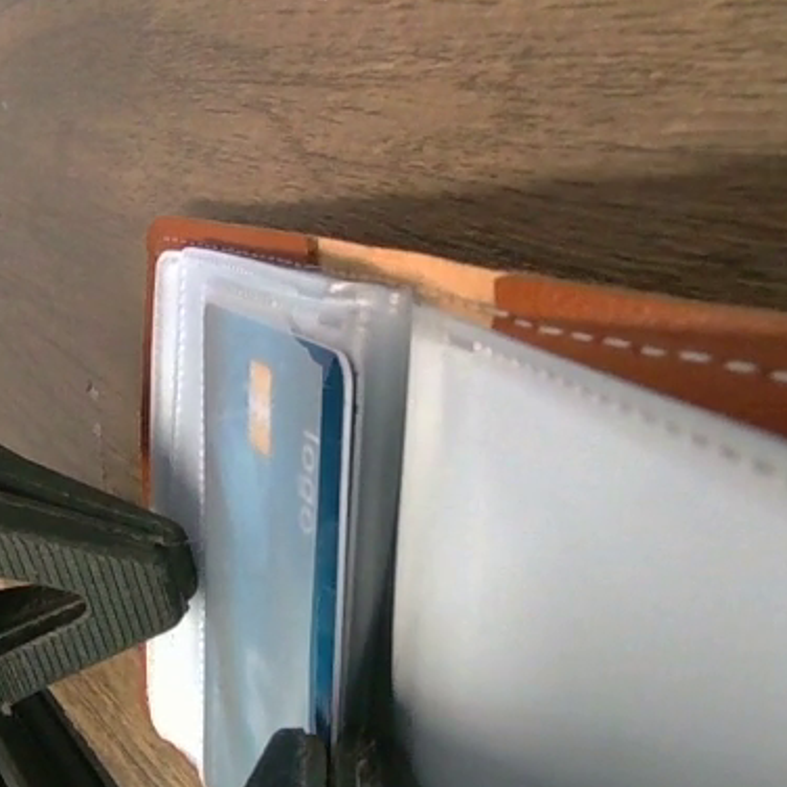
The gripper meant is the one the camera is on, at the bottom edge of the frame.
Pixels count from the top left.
Input: Are the gripper fingertips closer than 100 millimeters to the blue credit card?
A) Yes
B) No
Output: A
